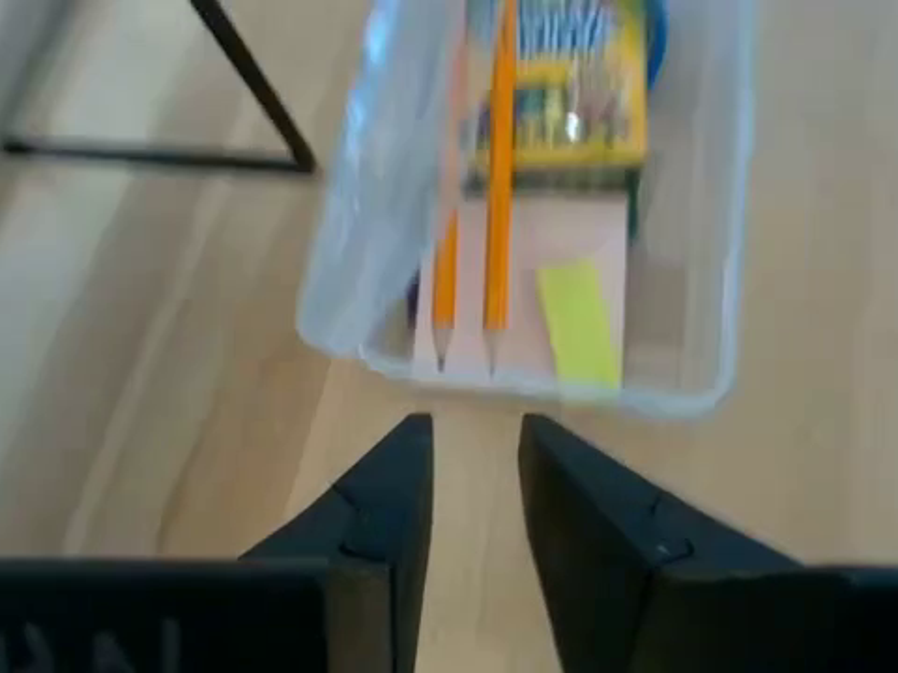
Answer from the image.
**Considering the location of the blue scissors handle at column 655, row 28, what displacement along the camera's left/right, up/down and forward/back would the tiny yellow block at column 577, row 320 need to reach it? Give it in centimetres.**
right 3.7 cm, then up 11.7 cm, then forward 1.9 cm

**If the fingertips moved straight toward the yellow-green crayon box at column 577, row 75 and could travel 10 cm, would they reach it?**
no

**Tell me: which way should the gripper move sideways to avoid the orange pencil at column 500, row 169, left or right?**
left

